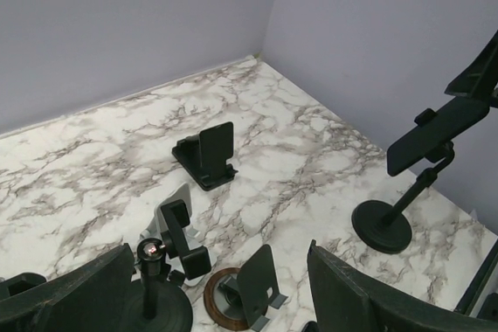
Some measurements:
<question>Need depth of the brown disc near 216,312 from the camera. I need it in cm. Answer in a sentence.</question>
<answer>The photo places the brown disc near 216,312 at a depth of 46.5 cm.</answer>
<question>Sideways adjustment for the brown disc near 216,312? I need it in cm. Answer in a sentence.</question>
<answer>Measured sideways from the fingers, the position of the brown disc near 216,312 is 1.8 cm left.</answer>
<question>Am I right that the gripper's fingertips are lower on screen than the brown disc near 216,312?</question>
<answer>No.</answer>
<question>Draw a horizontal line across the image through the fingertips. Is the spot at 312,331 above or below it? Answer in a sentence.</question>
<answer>In the image, the spot at 312,331 is below the fingertips.</answer>
